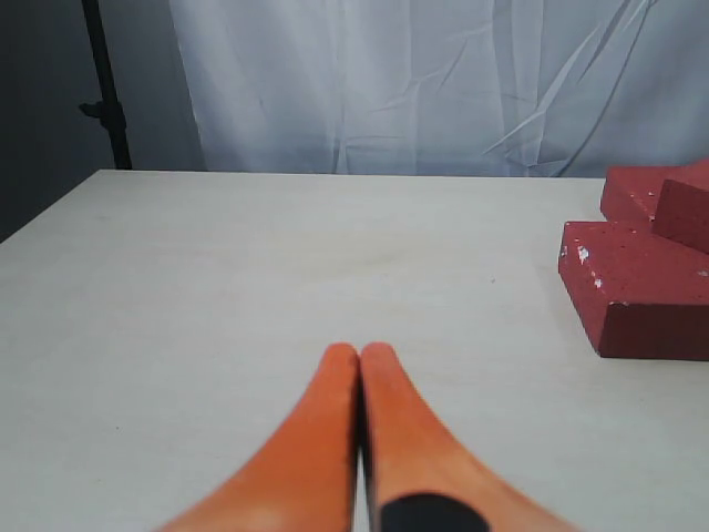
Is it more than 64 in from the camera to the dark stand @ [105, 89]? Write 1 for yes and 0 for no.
0
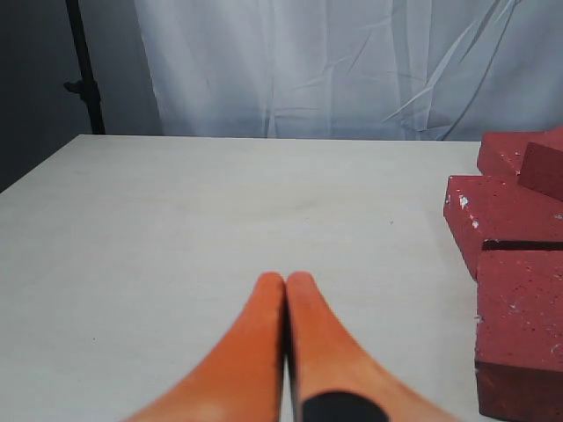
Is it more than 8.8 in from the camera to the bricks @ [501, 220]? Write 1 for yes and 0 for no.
1
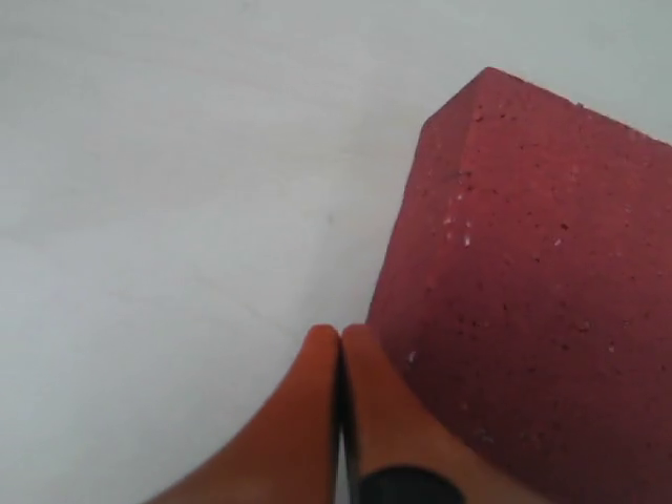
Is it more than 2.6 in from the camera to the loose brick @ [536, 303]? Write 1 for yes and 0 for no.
1
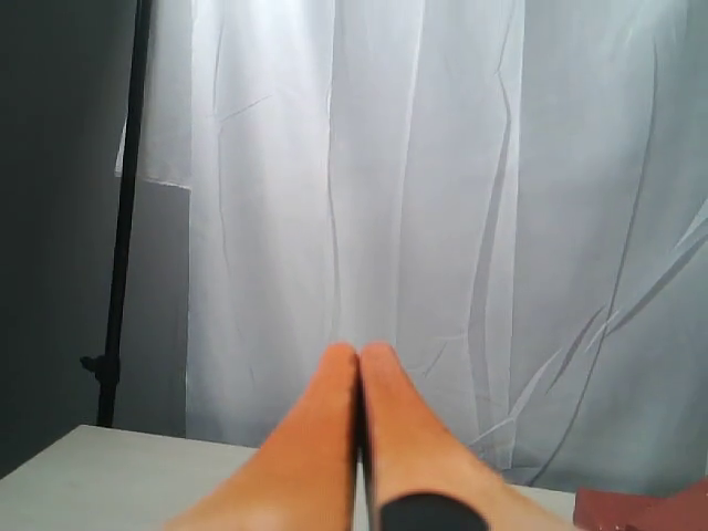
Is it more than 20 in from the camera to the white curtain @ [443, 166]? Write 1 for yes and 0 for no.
1
